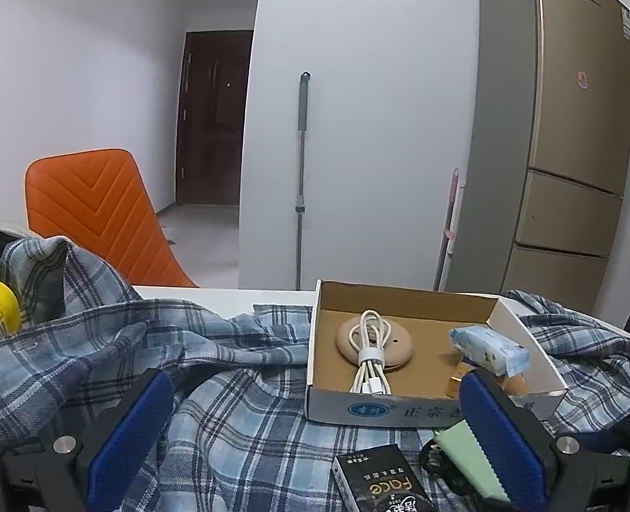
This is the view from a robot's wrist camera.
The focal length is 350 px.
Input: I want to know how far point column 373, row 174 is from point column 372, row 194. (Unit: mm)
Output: 83 millimeters
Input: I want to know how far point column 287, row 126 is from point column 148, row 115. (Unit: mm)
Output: 2339 millimeters
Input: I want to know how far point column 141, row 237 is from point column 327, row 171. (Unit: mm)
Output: 800 millimeters
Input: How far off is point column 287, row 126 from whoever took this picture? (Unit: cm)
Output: 130.3 centimeters
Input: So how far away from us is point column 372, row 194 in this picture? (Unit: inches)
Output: 55.5 inches
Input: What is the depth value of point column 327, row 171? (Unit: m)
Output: 1.373 meters
